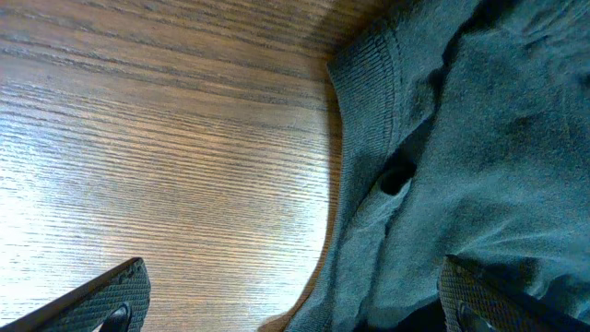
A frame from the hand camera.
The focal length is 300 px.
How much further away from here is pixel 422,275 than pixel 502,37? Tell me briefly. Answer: I'd say 6.3 cm.
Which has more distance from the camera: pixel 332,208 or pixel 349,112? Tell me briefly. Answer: Pixel 332,208 is the farther one.
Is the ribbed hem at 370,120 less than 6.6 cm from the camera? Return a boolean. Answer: False
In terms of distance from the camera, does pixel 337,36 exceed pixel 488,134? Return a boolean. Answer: False
